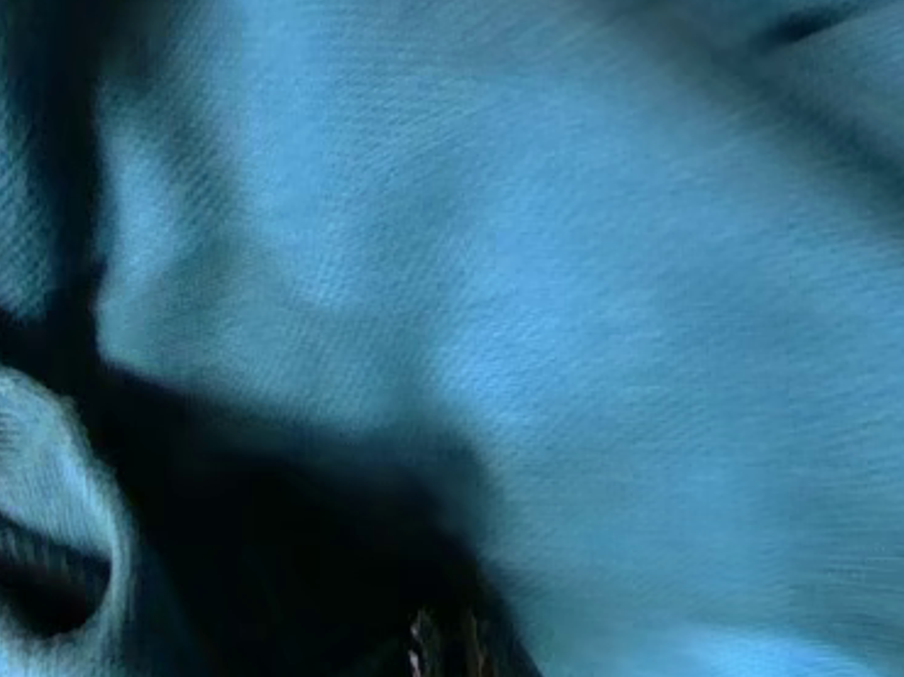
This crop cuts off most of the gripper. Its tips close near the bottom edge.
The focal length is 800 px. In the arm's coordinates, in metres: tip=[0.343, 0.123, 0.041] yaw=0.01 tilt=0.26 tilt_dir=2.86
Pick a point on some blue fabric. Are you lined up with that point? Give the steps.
Blue fabric: at (685, 238)
Spot straight below the gripper: (502, 557)
Offset right in the image ~ 0.020 m
Offset up in the image ~ 0.045 m
Image right, in the arm's axes = (cos(yaw), sin(yaw)) = (cos(0.01), sin(0.01)) = (1.000, 0.010)
Image up, in the arm's axes = (-sin(yaw), cos(yaw)) = (-0.010, 1.000)
Move = offset right * image right + offset up * image up = 0.020 * (1.000, 0.010) + 0.045 * (-0.010, 1.000) = (0.020, 0.045) m
Goal = tip + move = (0.343, 0.123) + (0.020, 0.045) = (0.363, 0.168) m
Distance to move = sqrt(0.020**2 + 0.045**2) = 0.049 m
Lined up (within 0.02 m)? 0.049 >= 0.02, so no
